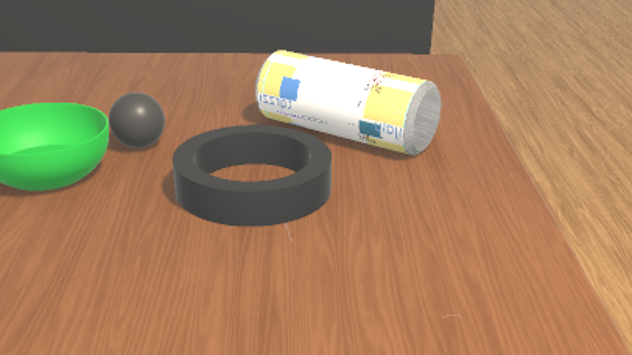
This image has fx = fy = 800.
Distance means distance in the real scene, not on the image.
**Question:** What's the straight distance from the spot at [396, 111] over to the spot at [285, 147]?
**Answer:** 3.1 in

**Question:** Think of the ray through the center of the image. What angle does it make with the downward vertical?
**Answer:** 64 deg

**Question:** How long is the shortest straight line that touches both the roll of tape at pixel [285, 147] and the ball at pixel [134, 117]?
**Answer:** 1.6 in

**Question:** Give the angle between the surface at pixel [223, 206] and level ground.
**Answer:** 90 deg

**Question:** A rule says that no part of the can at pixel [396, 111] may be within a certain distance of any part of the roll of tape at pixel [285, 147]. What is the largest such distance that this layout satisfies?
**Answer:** 1.4 in

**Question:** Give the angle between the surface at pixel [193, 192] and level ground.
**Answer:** 89 deg

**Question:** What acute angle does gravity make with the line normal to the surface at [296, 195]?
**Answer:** 90 deg

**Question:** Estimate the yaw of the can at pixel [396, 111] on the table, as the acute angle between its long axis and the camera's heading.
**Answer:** 58 deg

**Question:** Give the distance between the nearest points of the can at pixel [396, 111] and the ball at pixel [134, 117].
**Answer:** 2.9 in

